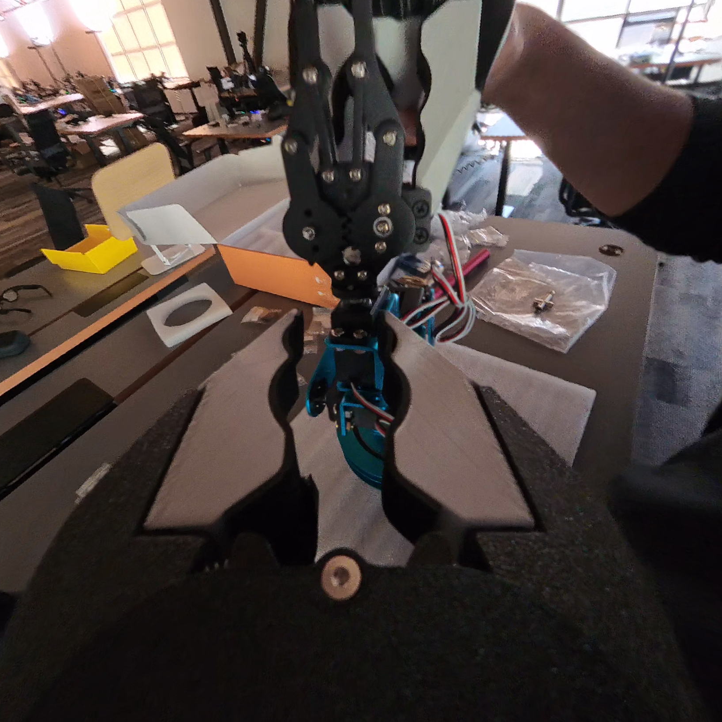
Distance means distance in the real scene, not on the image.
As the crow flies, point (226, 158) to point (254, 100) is 471 centimetres.
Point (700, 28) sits 400 centimetres from the camera.
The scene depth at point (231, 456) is 7 centimetres.
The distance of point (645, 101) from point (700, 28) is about 630 centimetres.
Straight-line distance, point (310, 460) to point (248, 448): 33 centimetres.
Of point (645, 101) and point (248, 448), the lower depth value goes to point (248, 448).
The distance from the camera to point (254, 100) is 447 centimetres.
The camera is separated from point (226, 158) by 90 centimetres.
